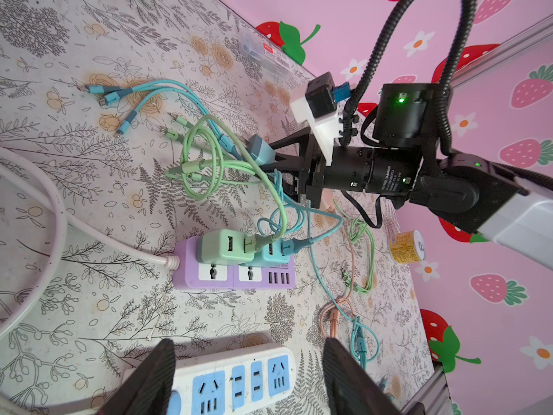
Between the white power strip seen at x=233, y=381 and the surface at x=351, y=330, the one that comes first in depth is the white power strip seen at x=233, y=381.
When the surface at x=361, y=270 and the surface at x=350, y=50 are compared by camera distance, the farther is the surface at x=350, y=50.
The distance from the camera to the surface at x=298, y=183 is 13 inches.
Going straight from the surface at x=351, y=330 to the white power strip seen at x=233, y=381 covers 11 inches.
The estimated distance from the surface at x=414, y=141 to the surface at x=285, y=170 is 6 inches.
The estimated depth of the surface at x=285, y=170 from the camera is 13 inches.
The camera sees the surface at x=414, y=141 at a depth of 11 inches.
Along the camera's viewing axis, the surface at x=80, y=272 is 7 inches out.
